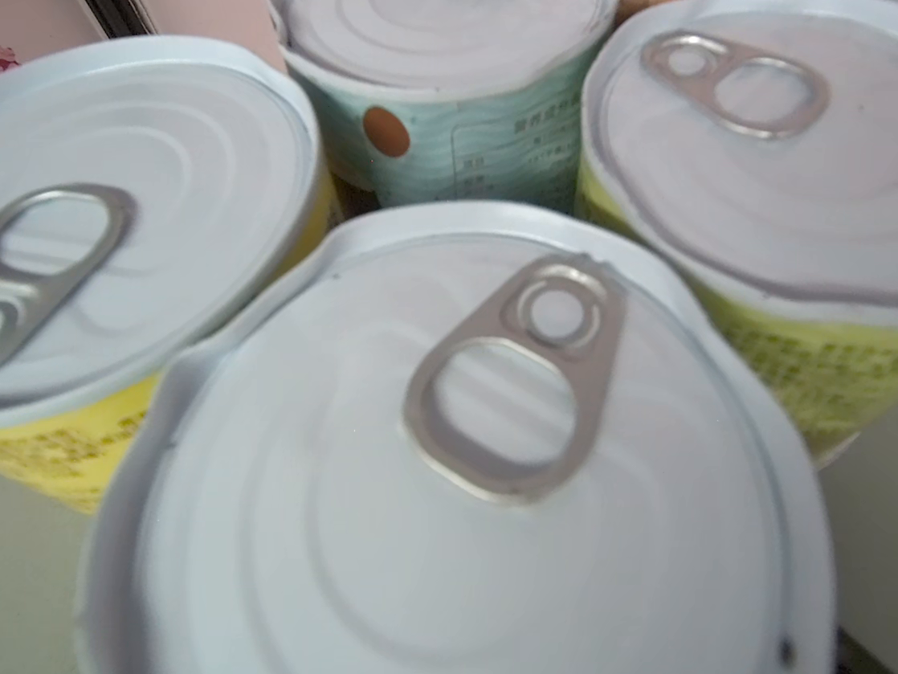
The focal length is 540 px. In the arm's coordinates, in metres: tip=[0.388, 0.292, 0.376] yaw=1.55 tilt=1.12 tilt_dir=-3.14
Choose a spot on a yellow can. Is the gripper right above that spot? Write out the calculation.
Yellow can: pixel (61, 229)
Going straight down, the gripper lands at: (485, 604)
Gap right in the image ≈ -0.062 m
Gap up in the image ≈ 0.041 m
Image right, in the arm's axes = (cos(yaw), sin(yaw)) = (cos(1.55), sin(1.55)) = (0.021, 1.000)
Image up, in the arm's axes = (-sin(yaw), cos(yaw)) = (-1.000, 0.021)
Move = gap right · image right + gap up · image up = -0.062 · (0.021, 1.000) + 0.041 · (-1.000, 0.021) = (-0.042, -0.061) m
New position = tip + move = (0.388, 0.292) + (-0.042, -0.061) = (0.346, 0.231) m
Distance to move = √((-0.042)² + (-0.061)²) = 0.074 m
Lined up (within 0.02 m)? 0.074 ≥ 0.02, so no
